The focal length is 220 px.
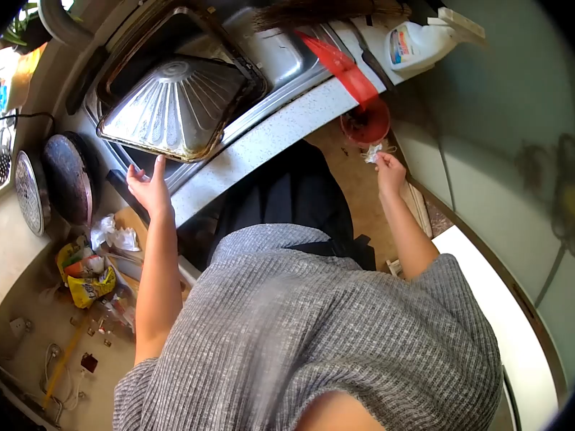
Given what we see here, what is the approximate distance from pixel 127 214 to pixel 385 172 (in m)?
0.683

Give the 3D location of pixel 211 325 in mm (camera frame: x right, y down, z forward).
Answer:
(-74, 108, 188)

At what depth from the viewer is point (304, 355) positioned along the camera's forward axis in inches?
5.88

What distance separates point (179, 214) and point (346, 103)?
1.560 feet

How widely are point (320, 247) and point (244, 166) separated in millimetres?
240

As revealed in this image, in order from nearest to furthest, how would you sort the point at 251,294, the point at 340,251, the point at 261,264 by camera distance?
1. the point at 251,294
2. the point at 261,264
3. the point at 340,251

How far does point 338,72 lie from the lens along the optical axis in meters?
0.361

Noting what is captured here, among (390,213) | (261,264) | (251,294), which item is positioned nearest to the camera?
(251,294)

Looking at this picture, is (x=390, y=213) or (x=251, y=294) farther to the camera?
(x=390, y=213)

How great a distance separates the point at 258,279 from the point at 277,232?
129 millimetres

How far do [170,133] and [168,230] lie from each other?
196 millimetres

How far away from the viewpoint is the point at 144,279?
28.5 cm

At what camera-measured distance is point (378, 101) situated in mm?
878

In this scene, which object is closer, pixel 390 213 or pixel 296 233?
pixel 296 233

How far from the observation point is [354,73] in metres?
0.360

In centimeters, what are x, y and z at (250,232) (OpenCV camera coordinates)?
(-6.4, 2.9, 37.8)

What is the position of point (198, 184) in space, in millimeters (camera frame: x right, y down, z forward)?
(-207, -73, 482)

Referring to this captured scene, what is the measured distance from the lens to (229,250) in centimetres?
37.1

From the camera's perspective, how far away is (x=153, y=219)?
325 mm

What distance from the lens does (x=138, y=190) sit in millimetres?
337

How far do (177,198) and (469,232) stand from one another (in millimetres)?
1048

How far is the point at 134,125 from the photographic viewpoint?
0.355m
